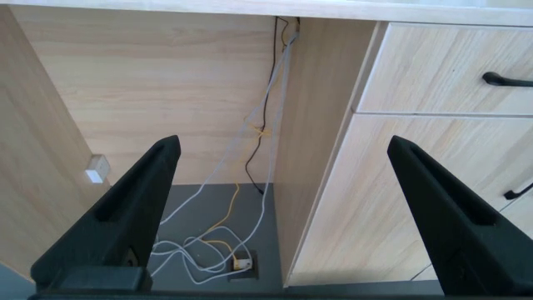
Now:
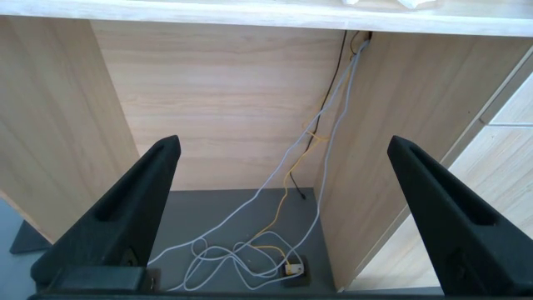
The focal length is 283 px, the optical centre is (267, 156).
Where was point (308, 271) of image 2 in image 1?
[257, 266]
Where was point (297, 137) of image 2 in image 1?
[247, 131]
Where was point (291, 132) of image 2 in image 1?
[239, 126]
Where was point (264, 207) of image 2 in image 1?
[219, 202]
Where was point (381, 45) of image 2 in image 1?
[308, 36]
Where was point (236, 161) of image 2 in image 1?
[188, 155]
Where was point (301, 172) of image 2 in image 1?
[257, 168]
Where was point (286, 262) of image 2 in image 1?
[233, 257]
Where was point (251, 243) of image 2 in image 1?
[202, 238]
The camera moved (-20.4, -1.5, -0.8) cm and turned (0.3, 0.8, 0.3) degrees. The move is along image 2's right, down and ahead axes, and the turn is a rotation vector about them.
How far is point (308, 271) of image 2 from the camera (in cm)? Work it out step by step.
Same point in image 1: (257, 266)
Lens distortion: small
With the camera's turn undone = (257, 266) rotated by (-0.3, -0.8, -0.3) degrees = (254, 268)
Shift in x = 254 - 308 = -54 px
Pixels from centre = 254 - 267 = -13 px
Depth = (focal length * move right - pixels from centre * move ahead) / shift = (283 * (-20.4) - (-13) * (-0.8)) / (-54) = (-5773.2 - 10.4) / (-54) = -5783.6 / (-54) = 107.1 cm
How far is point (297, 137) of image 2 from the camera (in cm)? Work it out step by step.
Same point in image 1: (247, 131)
Lens distortion: small
With the camera's turn undone = (247, 131) rotated by (-0.3, -0.8, -0.3) degrees = (243, 133)
Shift in x = 243 - 297 = -54 px
Pixels from centre = 243 - 267 = -24 px
Depth = (focal length * move right - pixels from centre * move ahead) / shift = (283 * (-20.4) - (-24) * (-0.8)) / (-54) = (-5773.2 - 19.2) / (-54) = -5792.4 / (-54) = 107.3 cm
